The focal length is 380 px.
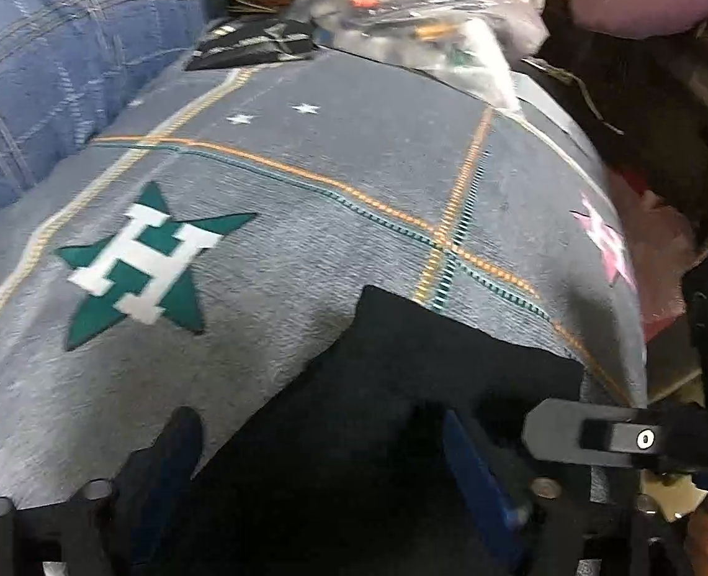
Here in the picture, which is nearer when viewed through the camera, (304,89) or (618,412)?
(618,412)

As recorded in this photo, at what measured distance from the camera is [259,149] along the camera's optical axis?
0.720 feet

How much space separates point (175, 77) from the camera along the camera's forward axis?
0.290m

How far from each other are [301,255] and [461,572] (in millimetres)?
151

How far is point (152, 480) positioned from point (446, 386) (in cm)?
10.5

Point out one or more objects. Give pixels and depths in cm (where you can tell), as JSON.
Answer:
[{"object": "grey bedspread", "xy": [278, 194], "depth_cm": 19.8}, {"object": "black pants", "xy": [427, 355]}]

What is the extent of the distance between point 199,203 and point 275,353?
0.095m

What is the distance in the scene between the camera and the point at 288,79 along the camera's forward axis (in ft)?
0.928

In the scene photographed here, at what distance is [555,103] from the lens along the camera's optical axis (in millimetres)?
388

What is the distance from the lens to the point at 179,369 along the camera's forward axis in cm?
13.8

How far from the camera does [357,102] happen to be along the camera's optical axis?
0.896 ft

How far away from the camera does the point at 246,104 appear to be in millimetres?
252

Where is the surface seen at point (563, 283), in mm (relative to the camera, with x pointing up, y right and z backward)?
(5, 132, -217)

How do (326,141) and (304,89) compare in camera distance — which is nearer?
(326,141)

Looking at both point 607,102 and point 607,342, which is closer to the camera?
point 607,342

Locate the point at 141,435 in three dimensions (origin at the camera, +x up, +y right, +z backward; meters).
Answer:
(-0.054, -0.079, -0.120)

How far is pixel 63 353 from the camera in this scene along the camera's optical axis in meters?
0.129

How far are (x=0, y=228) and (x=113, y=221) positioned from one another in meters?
0.103
